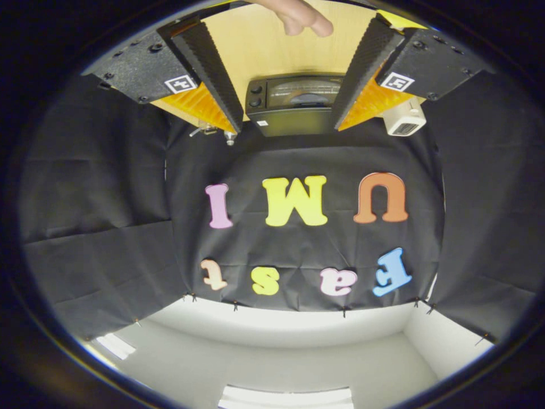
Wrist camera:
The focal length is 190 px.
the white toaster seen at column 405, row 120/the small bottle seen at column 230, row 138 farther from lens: The small bottle
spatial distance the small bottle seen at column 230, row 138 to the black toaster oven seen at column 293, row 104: 13.8 inches
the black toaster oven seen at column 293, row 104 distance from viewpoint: 17.5 inches
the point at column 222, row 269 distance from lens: 47.3 inches
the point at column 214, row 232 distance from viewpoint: 44.6 inches
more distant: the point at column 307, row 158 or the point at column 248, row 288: The point at column 248, row 288
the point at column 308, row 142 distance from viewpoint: 34.4 inches
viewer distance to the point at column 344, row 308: 40.7 inches
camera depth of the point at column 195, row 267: 48.9 inches
